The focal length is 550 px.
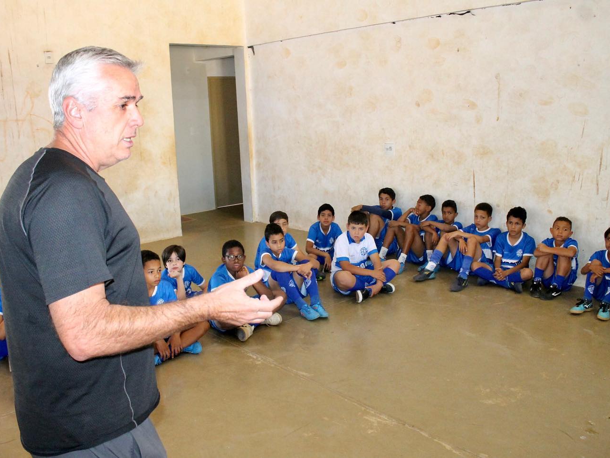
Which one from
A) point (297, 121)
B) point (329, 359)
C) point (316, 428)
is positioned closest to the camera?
point (316, 428)

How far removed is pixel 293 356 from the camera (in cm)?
389

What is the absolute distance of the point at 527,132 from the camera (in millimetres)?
5277

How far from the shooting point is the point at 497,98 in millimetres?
5440

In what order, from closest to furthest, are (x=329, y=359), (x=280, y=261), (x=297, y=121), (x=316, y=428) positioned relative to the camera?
(x=316, y=428) → (x=329, y=359) → (x=280, y=261) → (x=297, y=121)

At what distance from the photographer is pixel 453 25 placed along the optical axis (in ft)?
18.5

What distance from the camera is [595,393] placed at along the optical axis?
3.25 m

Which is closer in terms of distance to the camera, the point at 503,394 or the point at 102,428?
the point at 102,428

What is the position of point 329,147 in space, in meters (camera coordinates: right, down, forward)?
(0.32, -1.06, 7.17)

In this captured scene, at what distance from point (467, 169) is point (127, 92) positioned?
4.91m

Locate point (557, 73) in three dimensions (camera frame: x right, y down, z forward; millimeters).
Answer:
(2281, -1406, 4985)

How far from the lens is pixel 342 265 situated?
16.4ft

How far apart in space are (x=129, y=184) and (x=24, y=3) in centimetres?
233

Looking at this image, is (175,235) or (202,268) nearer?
(202,268)

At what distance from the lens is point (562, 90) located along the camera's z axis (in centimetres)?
498

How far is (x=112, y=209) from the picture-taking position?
132 centimetres

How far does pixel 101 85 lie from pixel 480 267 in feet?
14.8

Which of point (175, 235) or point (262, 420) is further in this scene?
point (175, 235)

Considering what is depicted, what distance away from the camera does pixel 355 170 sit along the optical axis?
22.7 feet

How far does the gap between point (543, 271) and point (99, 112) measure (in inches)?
180

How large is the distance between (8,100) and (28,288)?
226 inches

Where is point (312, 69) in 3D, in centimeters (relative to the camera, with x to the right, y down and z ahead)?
(10, -206, 715)

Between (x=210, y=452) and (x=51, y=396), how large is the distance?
1.65 meters
